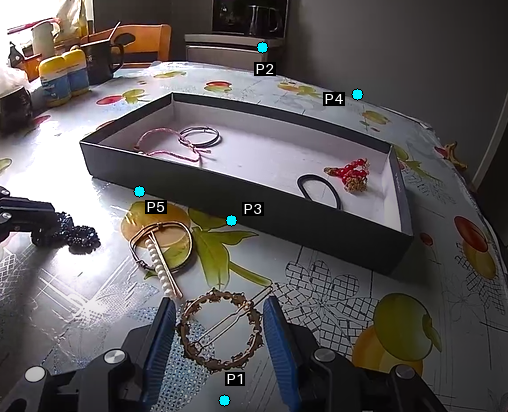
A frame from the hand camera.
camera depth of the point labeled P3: 211 mm
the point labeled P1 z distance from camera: 109 mm
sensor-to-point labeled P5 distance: 230 mm
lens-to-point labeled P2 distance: 1036 mm
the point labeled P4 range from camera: 1299 mm
